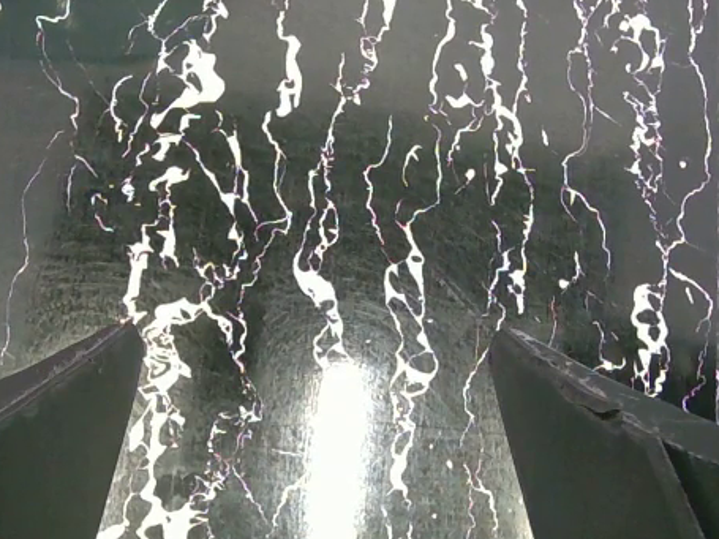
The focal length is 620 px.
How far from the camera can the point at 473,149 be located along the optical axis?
0.39 meters

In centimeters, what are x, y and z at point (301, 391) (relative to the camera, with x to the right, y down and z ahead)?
(-3.3, 6.8, 34.5)

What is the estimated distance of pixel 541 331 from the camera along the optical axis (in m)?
0.39

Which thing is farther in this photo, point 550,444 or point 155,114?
point 155,114

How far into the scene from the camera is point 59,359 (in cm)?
11.4

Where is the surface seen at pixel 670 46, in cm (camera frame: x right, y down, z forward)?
(21.6, -15.5, 43.9)

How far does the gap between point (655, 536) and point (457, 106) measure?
34.3cm

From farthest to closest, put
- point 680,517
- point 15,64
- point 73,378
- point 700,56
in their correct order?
point 700,56 > point 15,64 > point 73,378 > point 680,517

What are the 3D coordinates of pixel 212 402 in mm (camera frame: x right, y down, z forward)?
(-81, 73, 333)

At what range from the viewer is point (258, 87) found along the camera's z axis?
1.194 feet

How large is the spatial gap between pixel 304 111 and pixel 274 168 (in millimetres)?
40

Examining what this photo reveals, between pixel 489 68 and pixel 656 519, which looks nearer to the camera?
pixel 656 519

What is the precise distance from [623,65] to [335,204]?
227mm

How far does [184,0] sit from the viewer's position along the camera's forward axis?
36.1 centimetres

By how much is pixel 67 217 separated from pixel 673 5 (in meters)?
0.43

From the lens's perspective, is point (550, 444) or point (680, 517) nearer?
point (680, 517)

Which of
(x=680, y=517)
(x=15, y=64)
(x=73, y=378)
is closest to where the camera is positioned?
(x=680, y=517)

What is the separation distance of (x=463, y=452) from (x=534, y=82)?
9.44 inches

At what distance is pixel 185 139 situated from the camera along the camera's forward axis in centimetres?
34.9

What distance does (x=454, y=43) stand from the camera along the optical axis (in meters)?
0.40

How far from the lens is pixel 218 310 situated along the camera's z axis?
34.1cm

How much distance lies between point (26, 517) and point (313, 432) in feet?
0.85

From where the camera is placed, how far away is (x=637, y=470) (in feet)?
0.28
